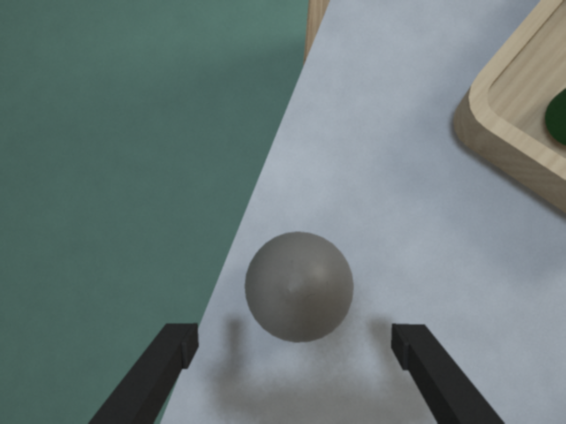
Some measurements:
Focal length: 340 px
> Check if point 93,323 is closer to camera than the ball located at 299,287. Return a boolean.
false
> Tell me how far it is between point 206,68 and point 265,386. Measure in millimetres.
roughly 1070 millimetres
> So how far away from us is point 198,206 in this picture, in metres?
Estimated at 1.049 metres.
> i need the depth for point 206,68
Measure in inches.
42.9 inches or so.
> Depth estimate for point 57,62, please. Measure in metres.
Approximately 1.236 metres.
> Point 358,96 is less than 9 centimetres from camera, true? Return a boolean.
false
